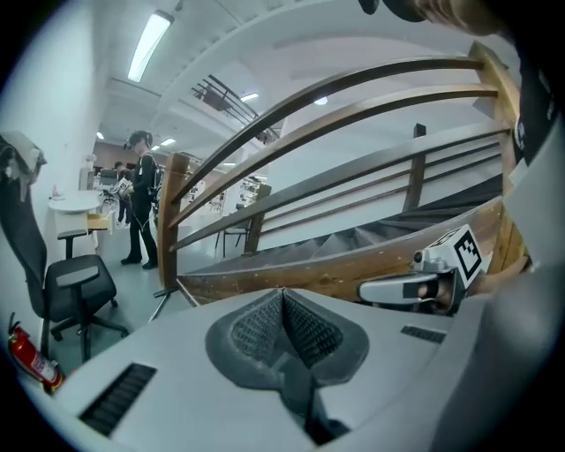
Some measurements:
Please report the distance between the lens and point column 394, row 178. Answer in a sentence.
Answer:
Point column 394, row 178 is at a depth of 135.8 cm.
Tell me how far into the scene point column 190, row 183 sits, measured from the camera. Answer in a sentence.
Answer:
Point column 190, row 183 lies at roughly 78.4 cm from the camera.
What is the distance between point column 244, row 166 and point column 304, row 196, measured point to point? Answer in a sentence.
Answer:
The distance separating point column 244, row 166 and point column 304, row 196 is roughly 29.7 cm.
the depth at point column 207, row 247? Answer in a sentence.
Answer:
Point column 207, row 247 lies at roughly 230.7 cm from the camera.
Depth reading at point column 387, row 246? Answer in a sentence.
Answer:
The camera depth at point column 387, row 246 is 40.0 cm.
How do point column 190, row 211 and point column 304, row 196 compare, which is closer to the camera? Answer in a sentence.
Answer:
Checking point column 190, row 211 against point column 304, row 196, the one with less depth is point column 304, row 196.
Quick one: depth of point column 244, row 166? Answer in a sentence.
Answer:
The camera is separated from point column 244, row 166 by 53.8 cm.
